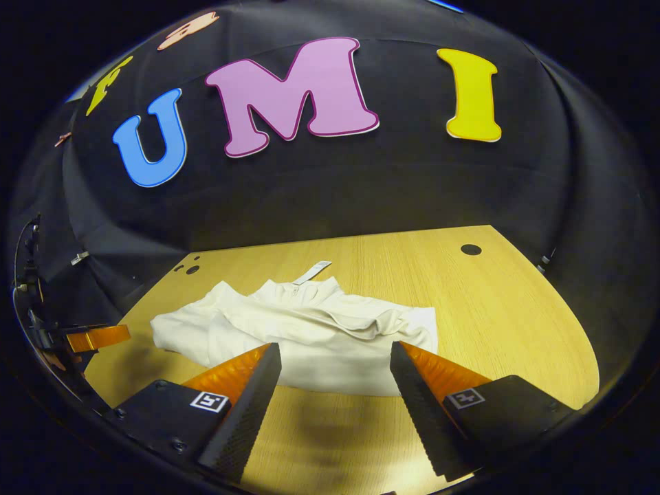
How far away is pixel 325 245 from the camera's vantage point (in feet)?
2.137

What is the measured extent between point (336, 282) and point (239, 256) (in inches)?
15.06

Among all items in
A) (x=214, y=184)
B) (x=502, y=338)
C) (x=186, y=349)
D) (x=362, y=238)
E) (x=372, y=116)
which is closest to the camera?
(x=502, y=338)

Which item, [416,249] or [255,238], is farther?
[255,238]

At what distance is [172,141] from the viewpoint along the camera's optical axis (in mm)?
385

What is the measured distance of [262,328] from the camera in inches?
14.16

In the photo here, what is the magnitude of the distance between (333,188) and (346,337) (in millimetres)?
397

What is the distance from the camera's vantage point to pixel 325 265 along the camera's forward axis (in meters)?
0.551

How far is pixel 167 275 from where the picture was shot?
2.176 feet

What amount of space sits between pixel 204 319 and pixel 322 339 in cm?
26.9

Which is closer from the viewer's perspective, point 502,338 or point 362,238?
point 502,338

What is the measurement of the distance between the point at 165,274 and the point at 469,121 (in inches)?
43.42

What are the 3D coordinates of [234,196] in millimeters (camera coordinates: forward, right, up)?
(546, -260, 159)

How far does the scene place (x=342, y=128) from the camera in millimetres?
405

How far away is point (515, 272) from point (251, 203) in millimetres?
698

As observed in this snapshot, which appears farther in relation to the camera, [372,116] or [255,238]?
[255,238]

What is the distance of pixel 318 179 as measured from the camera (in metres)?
0.521

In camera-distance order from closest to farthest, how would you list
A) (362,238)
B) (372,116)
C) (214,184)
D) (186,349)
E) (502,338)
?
(502,338)
(186,349)
(372,116)
(214,184)
(362,238)

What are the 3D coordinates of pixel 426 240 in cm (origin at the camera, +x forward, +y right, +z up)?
(58.2, 27.3, 2.2)

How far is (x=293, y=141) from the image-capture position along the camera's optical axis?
0.441m

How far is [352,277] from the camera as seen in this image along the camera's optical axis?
49.1cm

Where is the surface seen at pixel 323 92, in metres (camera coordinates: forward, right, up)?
(0.336, -0.014, 0.349)

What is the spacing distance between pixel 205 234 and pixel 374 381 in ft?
2.225
